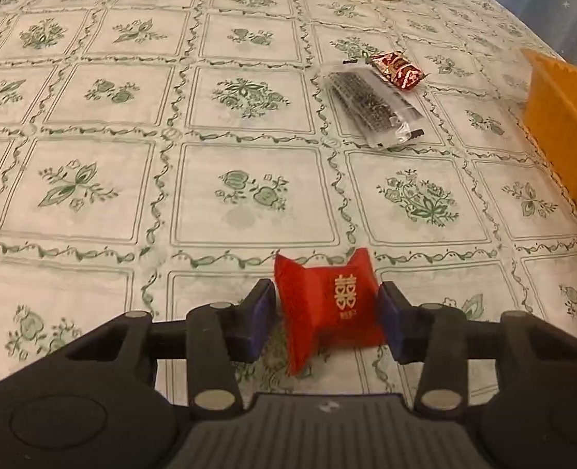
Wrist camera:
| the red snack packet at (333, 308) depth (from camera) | 0.145 m |
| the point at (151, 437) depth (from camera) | 0.053 m |
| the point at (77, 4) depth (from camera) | 0.298 m |
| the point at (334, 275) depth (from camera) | 0.150 m |
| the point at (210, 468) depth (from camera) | 0.049 m |
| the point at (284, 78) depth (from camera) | 0.274 m |
